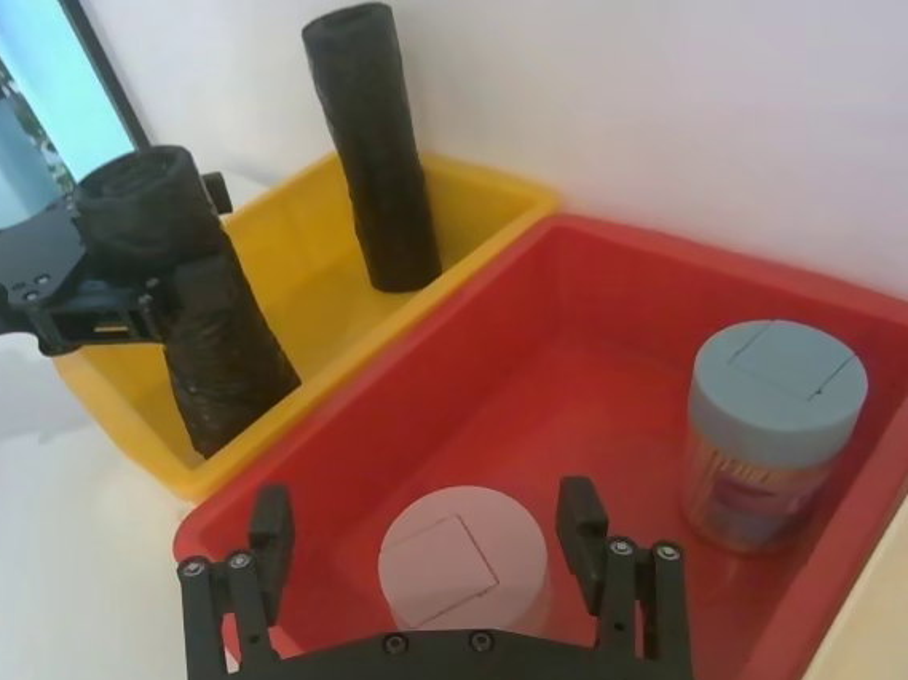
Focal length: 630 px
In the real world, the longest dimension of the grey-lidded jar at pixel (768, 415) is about 8.7 cm.
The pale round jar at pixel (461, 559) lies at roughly 17.8 cm from the camera.
